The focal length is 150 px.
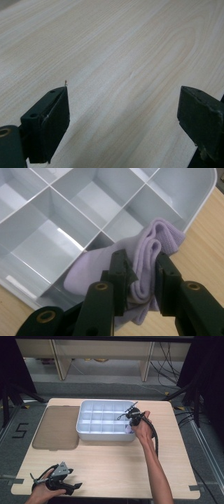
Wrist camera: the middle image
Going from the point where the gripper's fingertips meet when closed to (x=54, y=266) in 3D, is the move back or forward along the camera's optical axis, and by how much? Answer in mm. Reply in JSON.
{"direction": "forward", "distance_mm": 69}

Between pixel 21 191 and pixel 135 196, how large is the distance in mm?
135

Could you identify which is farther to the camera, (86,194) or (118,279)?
(86,194)

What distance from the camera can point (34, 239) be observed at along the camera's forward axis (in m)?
0.181

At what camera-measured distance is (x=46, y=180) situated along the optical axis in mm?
197

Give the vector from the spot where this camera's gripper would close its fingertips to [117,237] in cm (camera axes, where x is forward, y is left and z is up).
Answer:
(9.4, 1.0, 2.6)

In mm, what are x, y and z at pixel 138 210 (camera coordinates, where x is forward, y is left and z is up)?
(210, -38, 57)

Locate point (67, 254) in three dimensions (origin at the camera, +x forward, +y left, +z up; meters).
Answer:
(0.186, 0.052, -0.003)

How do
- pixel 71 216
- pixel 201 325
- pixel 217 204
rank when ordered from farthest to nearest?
pixel 217 204 > pixel 71 216 > pixel 201 325

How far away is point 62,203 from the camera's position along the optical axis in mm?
153

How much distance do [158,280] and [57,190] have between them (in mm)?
135

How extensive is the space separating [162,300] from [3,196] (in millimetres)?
203

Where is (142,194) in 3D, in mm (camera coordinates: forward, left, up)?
(182, -37, 70)

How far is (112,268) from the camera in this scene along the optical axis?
77 mm

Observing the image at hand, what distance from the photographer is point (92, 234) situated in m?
0.168

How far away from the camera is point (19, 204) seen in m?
0.185

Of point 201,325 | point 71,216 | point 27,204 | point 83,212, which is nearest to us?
point 201,325

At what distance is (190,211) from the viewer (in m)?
0.166

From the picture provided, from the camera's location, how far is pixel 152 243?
0.089m

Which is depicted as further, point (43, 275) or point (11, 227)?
point (43, 275)

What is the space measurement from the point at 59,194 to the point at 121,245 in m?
0.083

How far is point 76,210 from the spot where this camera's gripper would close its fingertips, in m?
0.077

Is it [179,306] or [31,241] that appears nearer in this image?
[179,306]

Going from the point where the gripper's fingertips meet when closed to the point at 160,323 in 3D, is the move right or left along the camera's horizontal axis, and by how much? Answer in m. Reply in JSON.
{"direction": "right", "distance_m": 0.047}

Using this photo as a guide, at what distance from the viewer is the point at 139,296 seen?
83 mm

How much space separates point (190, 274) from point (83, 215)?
0.182 meters

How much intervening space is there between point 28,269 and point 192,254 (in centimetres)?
22.9
